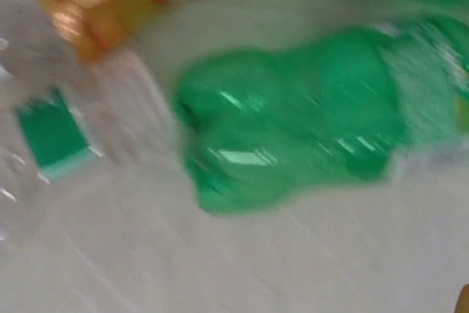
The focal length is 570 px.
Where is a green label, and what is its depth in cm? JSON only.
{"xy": [57, 140], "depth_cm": 19.5}
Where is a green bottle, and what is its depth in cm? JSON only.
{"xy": [404, 99], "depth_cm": 19.4}
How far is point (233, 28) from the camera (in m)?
0.250
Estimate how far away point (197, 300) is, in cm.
24.3
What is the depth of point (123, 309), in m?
0.240
